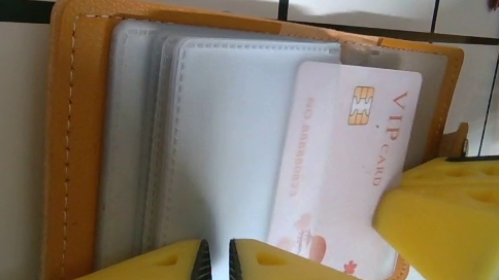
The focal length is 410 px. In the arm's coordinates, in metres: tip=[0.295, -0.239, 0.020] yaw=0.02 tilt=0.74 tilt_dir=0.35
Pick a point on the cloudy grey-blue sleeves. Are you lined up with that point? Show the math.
Cloudy grey-blue sleeves: at (233, 137)
Going straight down, the gripper lands at: (210, 252)
Gap right in the image ≈ 0.005 m
Gap up in the image ≈ 0.028 m
Image right, in the arm's axes = (cos(yaw), sin(yaw)) = (cos(0.02), sin(0.02)) = (1.000, 0.020)
Image up, in the arm's axes = (-sin(yaw), cos(yaw)) = (-0.020, 1.000)
Move = gap right · image right + gap up · image up = 0.005 · (1.000, 0.020) + 0.028 · (-0.020, 1.000) = (0.004, 0.028) m
Goal = tip + move = (0.295, -0.239) + (0.004, 0.028) = (0.299, -0.211) m
Distance to move = √(0.004² + 0.028²) = 0.028 m
Lined up (within 0.02 m)? 0.028 ≥ 0.02, so no
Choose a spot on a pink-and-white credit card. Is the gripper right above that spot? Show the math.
Pink-and-white credit card: at (346, 158)
Going straight down, the gripper lands at: (210, 252)
Gap right in the image ≈ 0.047 m
Gap up in the image ≈ 0.013 m
Image right, in the arm's axes = (cos(yaw), sin(yaw)) = (cos(0.02), sin(0.02)) = (1.000, 0.020)
Image up, in the arm's axes = (-sin(yaw), cos(yaw)) = (-0.020, 1.000)
Move = gap right · image right + gap up · image up = 0.047 · (1.000, 0.020) + 0.013 · (-0.020, 1.000) = (0.047, 0.014) m
Goal = tip + move = (0.295, -0.239) + (0.047, 0.014) = (0.342, -0.225) m
Distance to move = √(0.047² + 0.014²) = 0.049 m
Lined up (within 0.02 m)? 0.049 ≥ 0.02, so no
